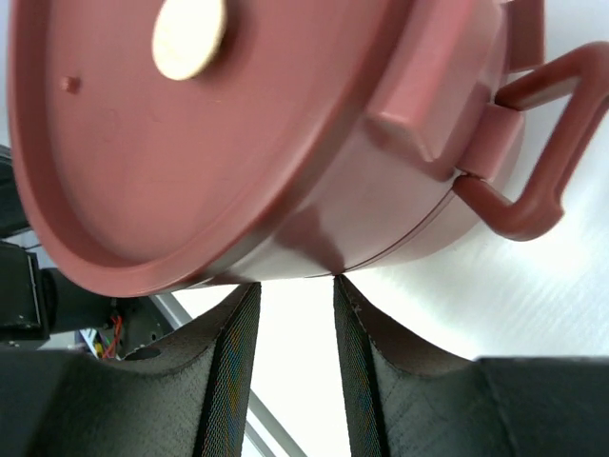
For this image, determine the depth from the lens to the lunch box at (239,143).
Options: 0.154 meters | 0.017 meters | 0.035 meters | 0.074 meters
0.074 meters
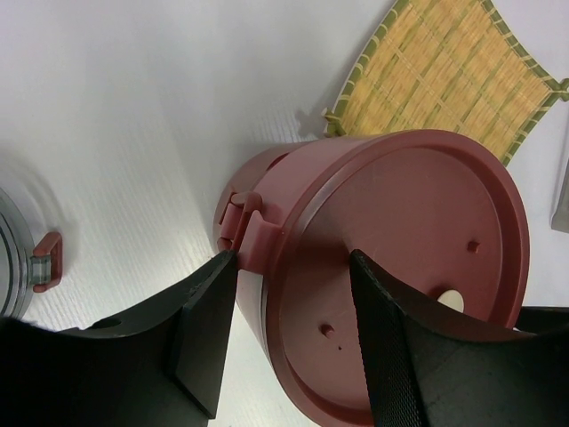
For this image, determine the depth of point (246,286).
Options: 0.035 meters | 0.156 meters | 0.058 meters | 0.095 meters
0.156 meters
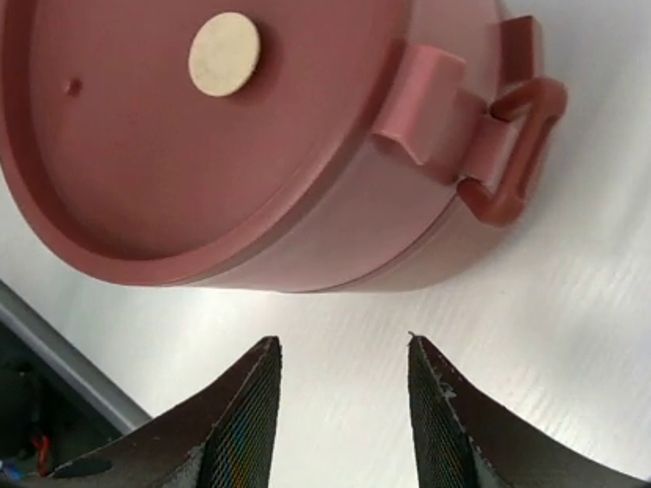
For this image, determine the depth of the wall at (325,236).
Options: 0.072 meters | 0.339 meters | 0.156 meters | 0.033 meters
0.156 meters
